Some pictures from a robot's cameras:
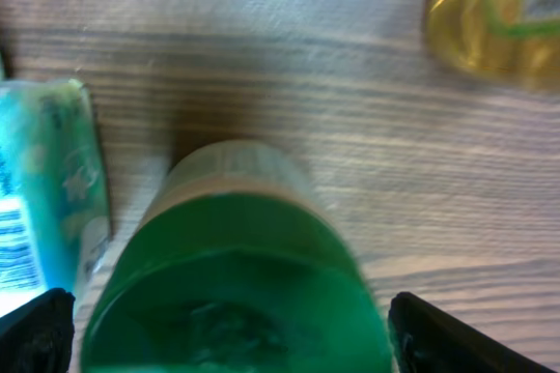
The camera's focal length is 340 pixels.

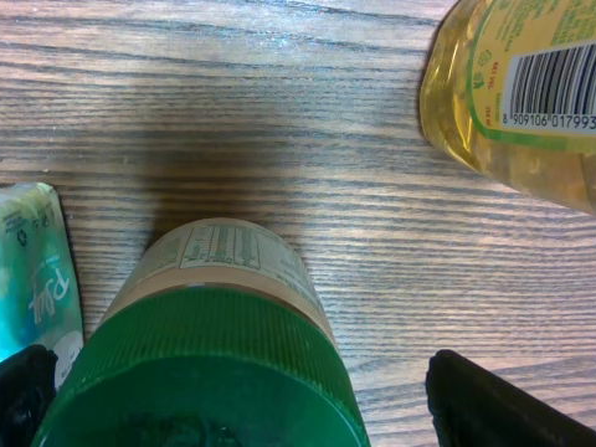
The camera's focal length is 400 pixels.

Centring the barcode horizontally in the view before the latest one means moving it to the right.
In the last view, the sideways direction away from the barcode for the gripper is left.
